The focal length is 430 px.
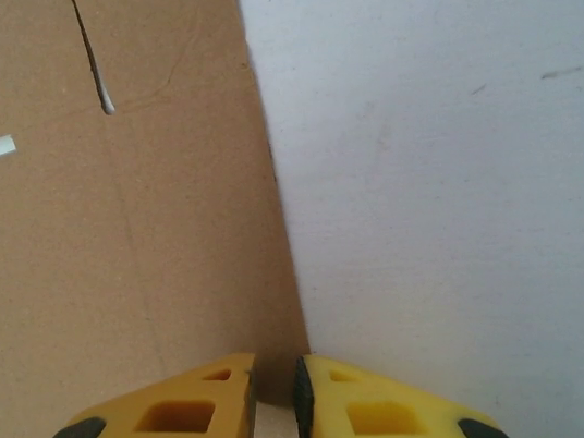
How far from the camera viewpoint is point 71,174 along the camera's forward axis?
0.10 m

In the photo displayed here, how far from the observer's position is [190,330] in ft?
0.32

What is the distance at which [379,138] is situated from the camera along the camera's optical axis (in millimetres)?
79

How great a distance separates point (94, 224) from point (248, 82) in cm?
5.2

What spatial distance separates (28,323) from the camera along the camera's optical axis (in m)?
0.12

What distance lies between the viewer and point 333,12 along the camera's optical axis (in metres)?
0.08

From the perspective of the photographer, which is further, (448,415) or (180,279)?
(180,279)

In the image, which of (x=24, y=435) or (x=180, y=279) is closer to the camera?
(x=180, y=279)

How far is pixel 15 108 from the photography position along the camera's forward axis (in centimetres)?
10.4

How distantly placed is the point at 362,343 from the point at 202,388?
1.31 inches

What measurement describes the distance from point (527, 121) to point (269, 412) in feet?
0.26

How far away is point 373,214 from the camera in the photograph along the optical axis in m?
0.08

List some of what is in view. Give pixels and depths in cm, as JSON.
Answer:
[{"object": "cardboard", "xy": [92, 263], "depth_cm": 10.4}]

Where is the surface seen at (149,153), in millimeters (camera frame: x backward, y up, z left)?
(-94, 15, 32)

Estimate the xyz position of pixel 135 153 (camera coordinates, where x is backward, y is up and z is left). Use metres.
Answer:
(-0.095, 0.015, 0.035)

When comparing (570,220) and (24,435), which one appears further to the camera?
(24,435)

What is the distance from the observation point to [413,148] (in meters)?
0.08
